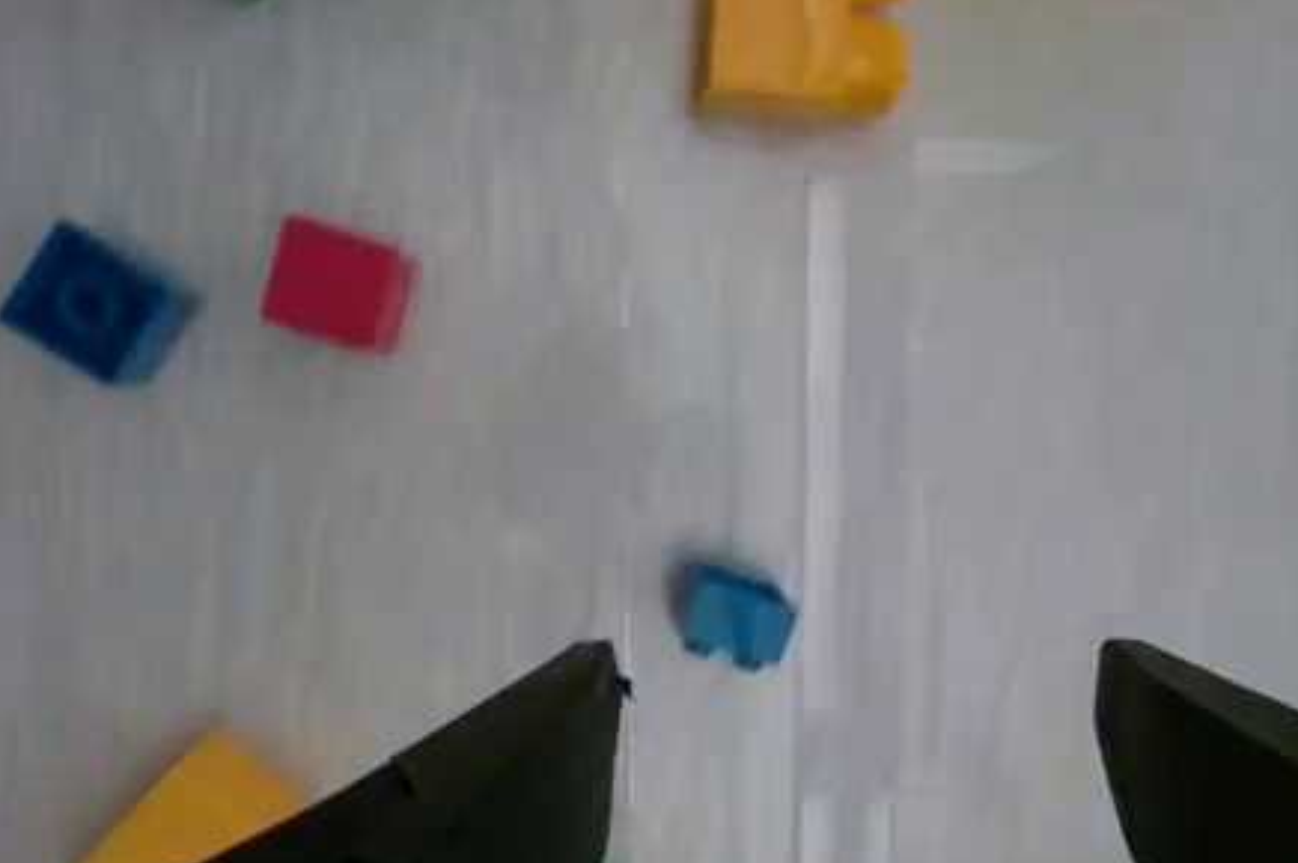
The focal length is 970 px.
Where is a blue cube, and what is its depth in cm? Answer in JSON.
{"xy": [733, 614], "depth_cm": 28.7}
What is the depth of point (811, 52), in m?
0.27
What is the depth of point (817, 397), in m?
0.32
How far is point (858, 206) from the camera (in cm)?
31.4
